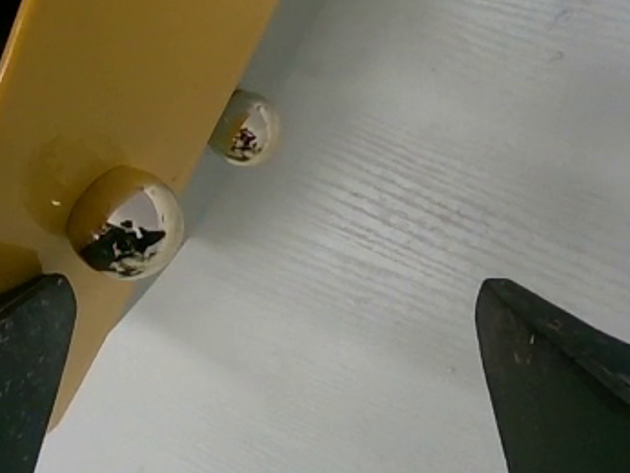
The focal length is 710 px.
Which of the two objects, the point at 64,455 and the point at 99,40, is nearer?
the point at 99,40

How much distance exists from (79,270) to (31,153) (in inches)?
1.34

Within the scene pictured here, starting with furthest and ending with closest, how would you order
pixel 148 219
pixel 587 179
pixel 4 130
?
pixel 587 179
pixel 148 219
pixel 4 130

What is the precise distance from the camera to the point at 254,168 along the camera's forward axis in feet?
0.922

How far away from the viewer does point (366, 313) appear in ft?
0.927

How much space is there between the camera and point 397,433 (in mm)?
294

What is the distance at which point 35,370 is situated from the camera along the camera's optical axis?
131 mm

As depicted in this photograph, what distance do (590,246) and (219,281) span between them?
5.79 inches

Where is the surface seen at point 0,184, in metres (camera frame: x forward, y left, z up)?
(0.122, 0.055, 0.009)

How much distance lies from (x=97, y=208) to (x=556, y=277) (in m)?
0.174

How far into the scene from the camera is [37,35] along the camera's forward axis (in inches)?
4.45

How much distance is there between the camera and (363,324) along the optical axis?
0.934 feet

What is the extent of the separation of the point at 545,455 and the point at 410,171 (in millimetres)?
158

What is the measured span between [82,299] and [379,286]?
0.471 feet

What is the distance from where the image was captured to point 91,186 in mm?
139

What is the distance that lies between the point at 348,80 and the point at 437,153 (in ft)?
0.137

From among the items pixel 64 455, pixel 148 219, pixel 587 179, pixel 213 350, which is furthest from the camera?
pixel 64 455

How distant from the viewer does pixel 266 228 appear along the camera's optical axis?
0.941ft

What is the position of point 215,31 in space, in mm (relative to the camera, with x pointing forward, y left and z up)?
(146, 21, 43)

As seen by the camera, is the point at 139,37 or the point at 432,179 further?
the point at 432,179

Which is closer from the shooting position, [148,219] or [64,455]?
[148,219]

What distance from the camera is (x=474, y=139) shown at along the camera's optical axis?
24.9 centimetres

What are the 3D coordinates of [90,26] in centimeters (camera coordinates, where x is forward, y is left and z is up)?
(12.0, 3.9, 3.6)
